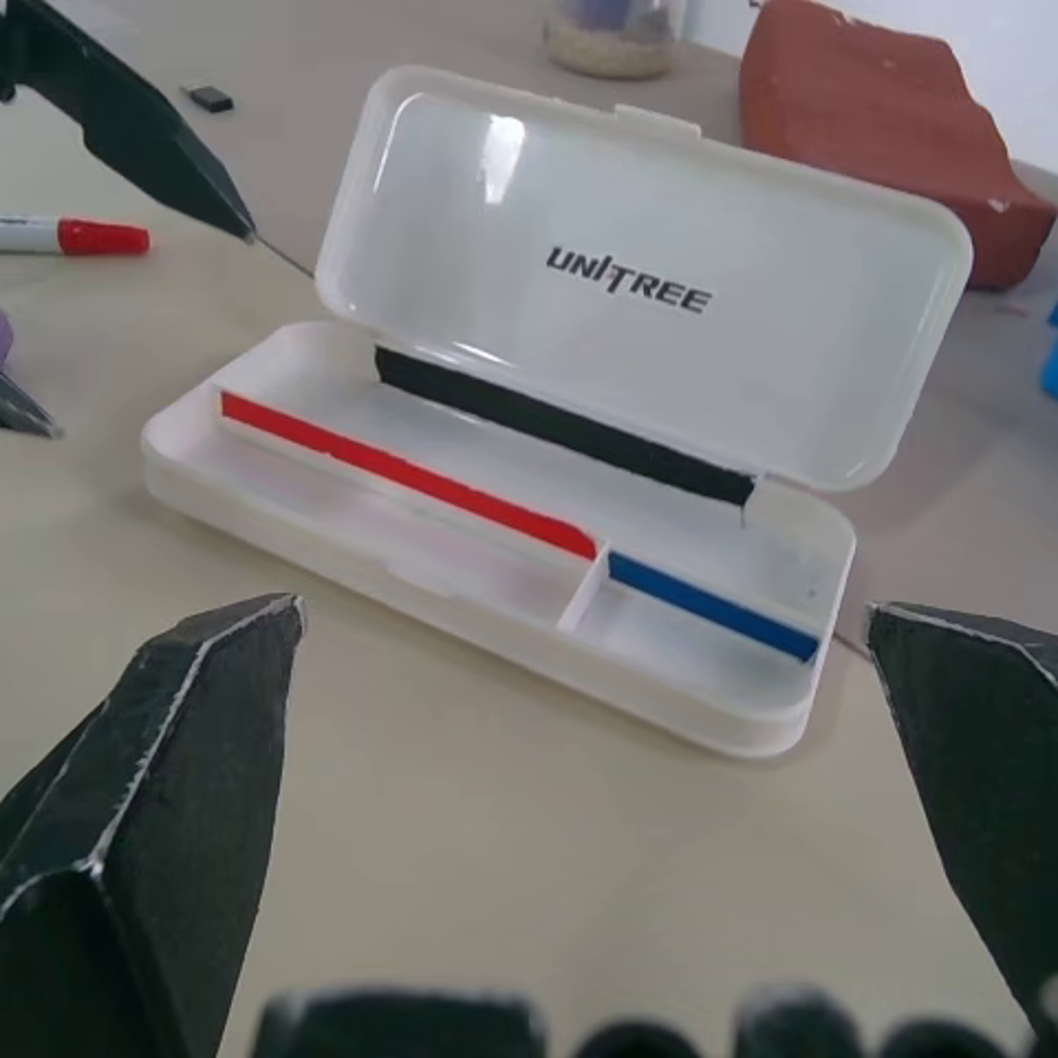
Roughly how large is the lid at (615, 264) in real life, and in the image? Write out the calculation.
Physical size ~ 19.3 cm
Edges: (344, 178), (928, 365)
Size in the image = sqrt((928 - 344)**2 + (365 - 178)**2) = 613 px
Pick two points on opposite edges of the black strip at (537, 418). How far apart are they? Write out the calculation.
Physical size ~ 13.0 cm
Edges: (375, 361), (751, 495)
Size in the image = sqrt((751 - 375)**2 + (495 - 361)**2) = 399 px
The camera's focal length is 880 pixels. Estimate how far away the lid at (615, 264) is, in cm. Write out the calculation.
Depth = focal length * physical size / size in the image = 880 * 19.3 / 613 = 27.7 cm
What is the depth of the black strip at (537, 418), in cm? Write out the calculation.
Depth = focal length * physical size / size in the image = 880 * 13.0 / 399 = 28.7 cm
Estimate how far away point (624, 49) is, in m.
0.56
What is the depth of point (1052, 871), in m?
0.07
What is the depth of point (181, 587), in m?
0.23
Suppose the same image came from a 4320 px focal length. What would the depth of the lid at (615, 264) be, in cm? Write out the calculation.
Depth = focal length * physical size / size in the image = 4320 * 19.3 / 613 = 136.0 cm
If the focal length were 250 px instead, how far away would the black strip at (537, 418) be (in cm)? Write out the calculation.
Depth = focal length * physical size / size in the image = 250 * 13.0 / 399 = 8.1 cm
